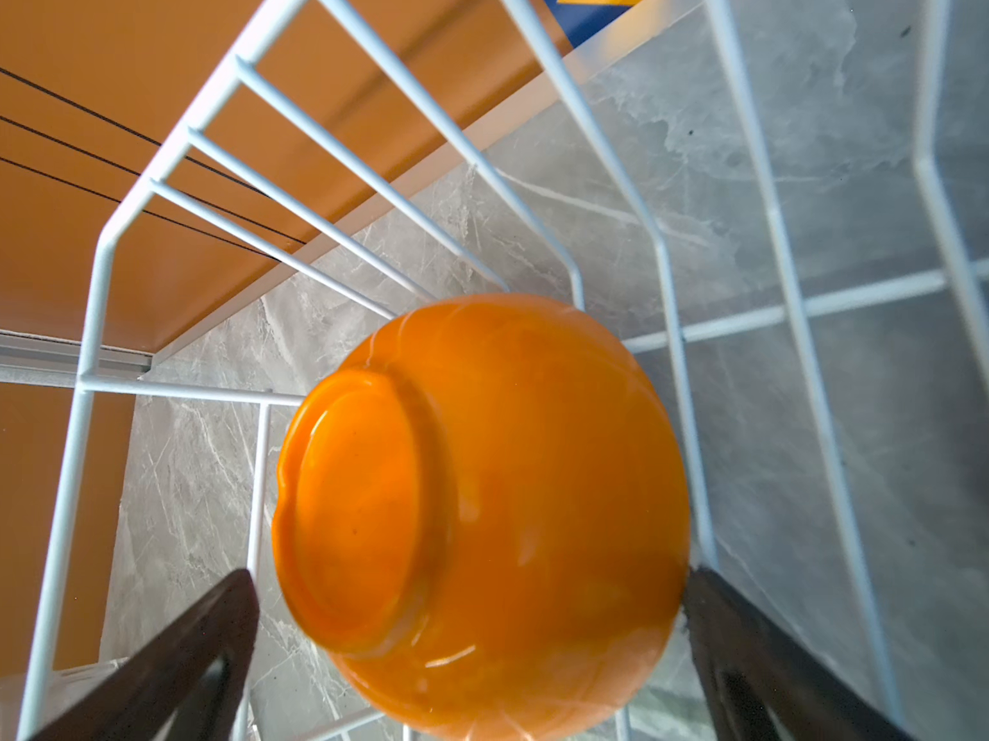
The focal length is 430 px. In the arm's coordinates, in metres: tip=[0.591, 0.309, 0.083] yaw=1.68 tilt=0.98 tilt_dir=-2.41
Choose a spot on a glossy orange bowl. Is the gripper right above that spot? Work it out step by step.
Glossy orange bowl: at (481, 505)
Going straight down, the gripper lands at: (465, 591)
Gap right in the image: about 0.017 m
Gap up in the image: about 0.018 m
Image right, in the arm's axes = (cos(yaw), sin(yaw)) = (cos(1.68), sin(1.68)) = (-0.109, 0.994)
Image up, in the arm's axes = (-sin(yaw), cos(yaw)) = (-0.994, -0.109)
Move = gap right * image right + gap up * image up = 0.017 * (-0.109, 0.994) + 0.018 * (-0.994, -0.109) = (-0.020, 0.015) m
New position = tip + move = (0.591, 0.309) + (-0.020, 0.015) = (0.571, 0.324) m
Length of the move = sqrt((-0.020)^2 + 0.015^2) = 0.025 m
Lined up (within 0.02 m)? 0.025 >= 0.02, so no
